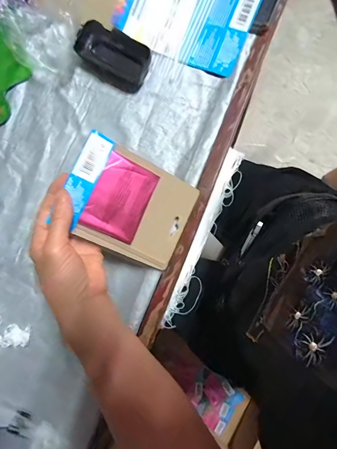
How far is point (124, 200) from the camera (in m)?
0.331
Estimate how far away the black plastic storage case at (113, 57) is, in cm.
41.1
